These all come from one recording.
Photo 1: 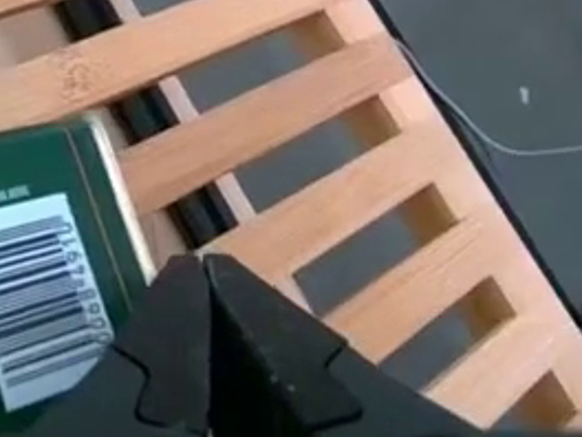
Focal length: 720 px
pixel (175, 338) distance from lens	76 millimetres
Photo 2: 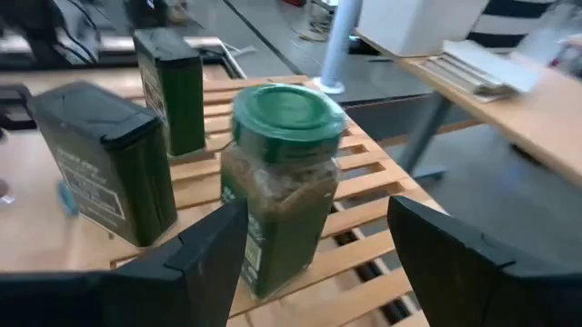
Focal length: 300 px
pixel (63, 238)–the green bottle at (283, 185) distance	387 millimetres
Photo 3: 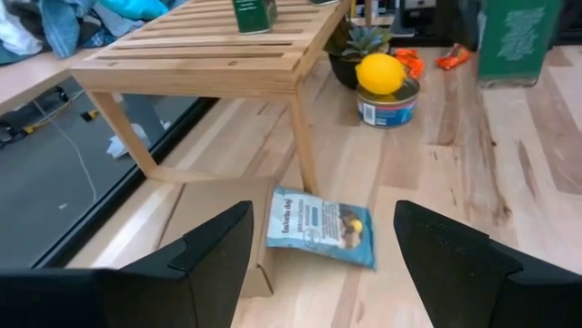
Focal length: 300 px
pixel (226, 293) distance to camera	81 millimetres
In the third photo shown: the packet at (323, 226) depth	269 millimetres
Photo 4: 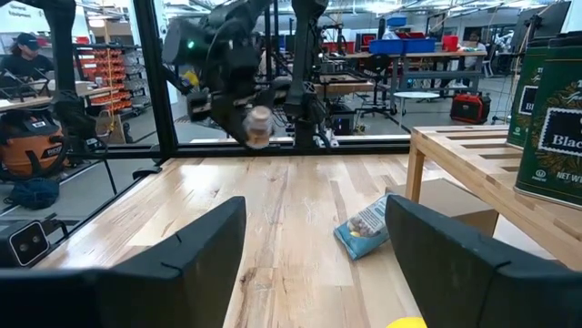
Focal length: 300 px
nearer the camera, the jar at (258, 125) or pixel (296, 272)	Pixel (296, 272)
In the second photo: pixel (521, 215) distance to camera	1568 millimetres
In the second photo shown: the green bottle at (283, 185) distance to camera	117 millimetres
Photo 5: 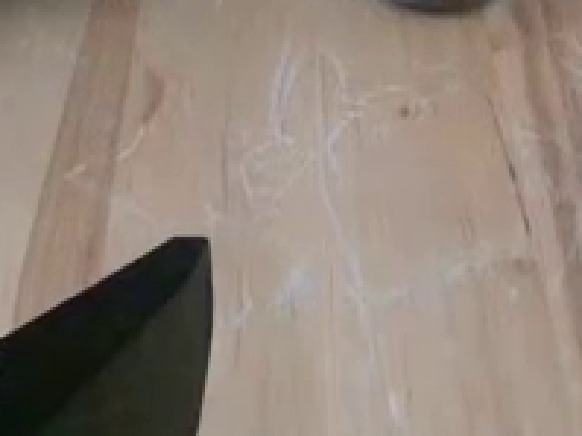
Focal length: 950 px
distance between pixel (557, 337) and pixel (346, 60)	86 millimetres
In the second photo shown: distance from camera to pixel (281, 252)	144 millimetres
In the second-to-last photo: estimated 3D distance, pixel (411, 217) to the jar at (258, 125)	391 millimetres
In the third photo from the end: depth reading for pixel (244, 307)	265 millimetres
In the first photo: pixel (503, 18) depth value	1868 millimetres
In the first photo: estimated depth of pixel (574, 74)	1948 millimetres
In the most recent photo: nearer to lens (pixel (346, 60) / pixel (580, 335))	Pixel (580, 335)
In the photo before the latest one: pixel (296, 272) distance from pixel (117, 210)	371 millimetres
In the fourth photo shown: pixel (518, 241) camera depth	411 millimetres
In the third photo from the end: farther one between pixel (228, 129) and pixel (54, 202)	Pixel (54, 202)
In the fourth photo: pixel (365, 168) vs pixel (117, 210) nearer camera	Pixel (117, 210)
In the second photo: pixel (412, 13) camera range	918 millimetres
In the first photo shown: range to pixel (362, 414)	65 millimetres
